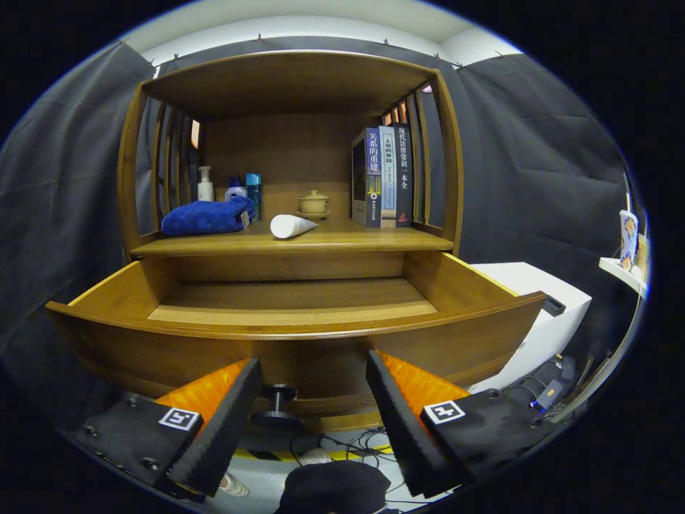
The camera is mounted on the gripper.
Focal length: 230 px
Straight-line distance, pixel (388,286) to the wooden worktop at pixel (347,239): 16.7 centimetres.
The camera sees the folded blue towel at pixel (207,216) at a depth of 39.1 centimetres.
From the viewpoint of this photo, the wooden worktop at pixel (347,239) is 36.5 centimetres away.
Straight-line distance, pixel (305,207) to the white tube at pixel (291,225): 25.5 centimetres.
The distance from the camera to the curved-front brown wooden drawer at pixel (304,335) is 13.2 centimetres.
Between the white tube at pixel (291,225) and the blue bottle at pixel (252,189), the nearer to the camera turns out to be the white tube.
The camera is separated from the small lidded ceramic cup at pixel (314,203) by 57.2 centimetres.
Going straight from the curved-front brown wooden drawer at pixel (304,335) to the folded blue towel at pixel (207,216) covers 37.9 centimetres.
